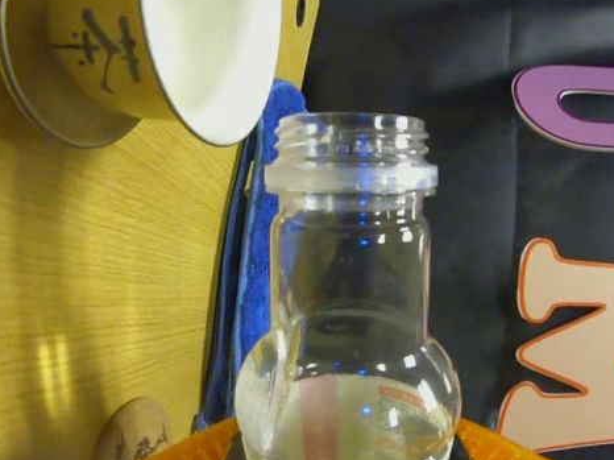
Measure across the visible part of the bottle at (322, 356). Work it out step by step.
True size ≈ 5.3 cm
Edge pixels: (248, 356), (447, 356)
Apparent size = 447 − 248 = 199 px
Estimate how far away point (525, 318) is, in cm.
53.1
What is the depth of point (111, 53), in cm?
8.4
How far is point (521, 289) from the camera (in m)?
0.54
